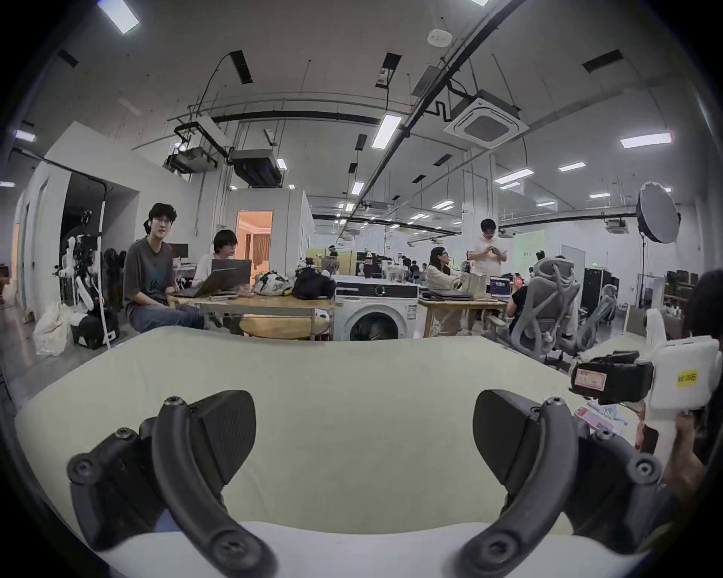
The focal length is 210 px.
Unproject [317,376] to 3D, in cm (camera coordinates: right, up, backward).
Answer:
(-15.7, -30.7, -70.5)

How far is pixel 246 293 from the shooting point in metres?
1.203

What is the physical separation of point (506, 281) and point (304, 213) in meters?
6.036

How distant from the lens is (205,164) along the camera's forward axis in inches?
153.61

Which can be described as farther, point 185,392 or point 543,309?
point 543,309

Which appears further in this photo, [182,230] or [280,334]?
[182,230]

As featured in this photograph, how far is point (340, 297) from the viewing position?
4.543ft

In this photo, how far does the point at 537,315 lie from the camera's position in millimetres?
1183

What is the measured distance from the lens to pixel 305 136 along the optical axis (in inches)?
224.01

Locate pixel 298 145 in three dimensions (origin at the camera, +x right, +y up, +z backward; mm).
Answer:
(-2188, 5016, -6160)

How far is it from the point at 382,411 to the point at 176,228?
6.059m

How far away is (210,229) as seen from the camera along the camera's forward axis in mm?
4729

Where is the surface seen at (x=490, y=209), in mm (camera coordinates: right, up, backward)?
(4184, 2616, -5900)

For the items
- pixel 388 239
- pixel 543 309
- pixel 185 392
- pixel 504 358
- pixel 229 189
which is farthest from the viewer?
pixel 388 239

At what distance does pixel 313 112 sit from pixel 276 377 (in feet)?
13.825

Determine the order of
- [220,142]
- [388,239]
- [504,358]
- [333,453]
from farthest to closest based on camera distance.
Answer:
[388,239] > [220,142] > [504,358] > [333,453]

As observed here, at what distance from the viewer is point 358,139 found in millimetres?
5939

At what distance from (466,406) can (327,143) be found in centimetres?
793.0

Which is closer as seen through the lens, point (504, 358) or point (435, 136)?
point (504, 358)

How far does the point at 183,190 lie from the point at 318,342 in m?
5.966

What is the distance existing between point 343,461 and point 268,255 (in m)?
6.206

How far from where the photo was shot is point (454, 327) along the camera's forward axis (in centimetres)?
217.8

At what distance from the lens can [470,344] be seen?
110.5cm
